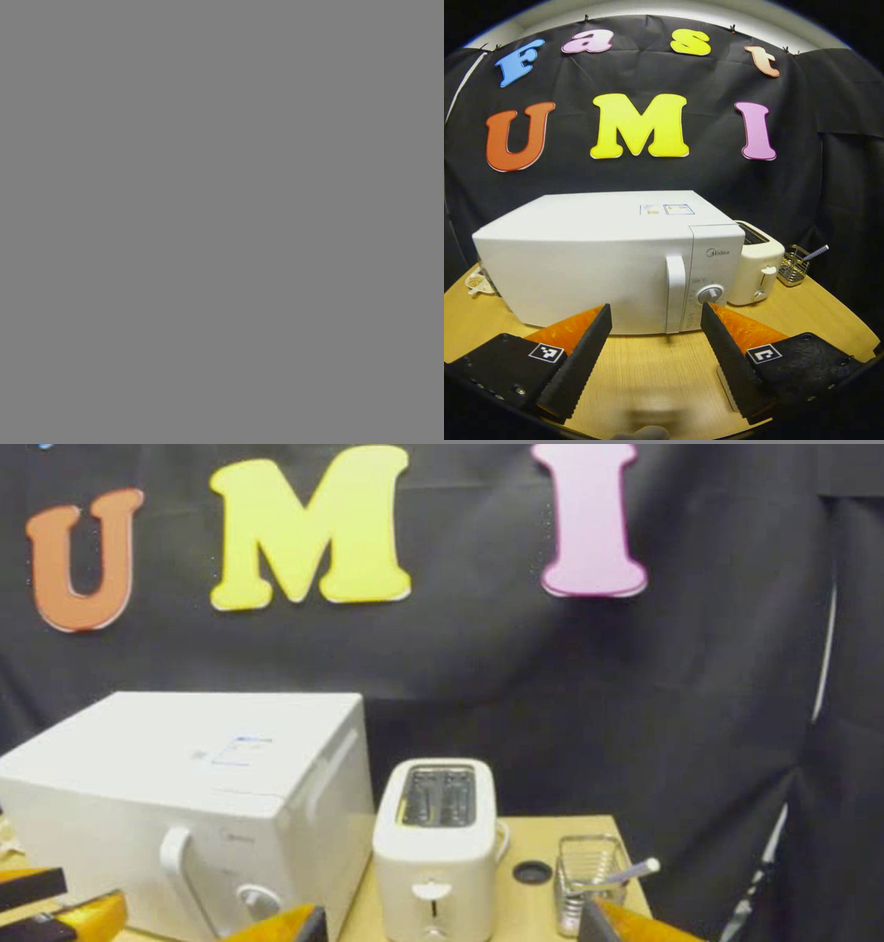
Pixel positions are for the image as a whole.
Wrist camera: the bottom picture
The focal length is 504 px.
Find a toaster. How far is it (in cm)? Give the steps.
Location: (436, 848)
Opposite edges: (373, 855), (502, 855)
Apparent size = 502 − 373 = 129 px
True size ≈ 13.1 cm
Distance from the camera = focal length × true size ÷ apparent size = 504 × 13.1 ÷ 129 = 51.2 cm
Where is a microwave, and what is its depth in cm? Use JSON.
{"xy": [194, 802], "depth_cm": 40.3}
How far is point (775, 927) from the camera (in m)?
0.826
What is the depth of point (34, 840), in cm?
45.5
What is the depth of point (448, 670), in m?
0.826
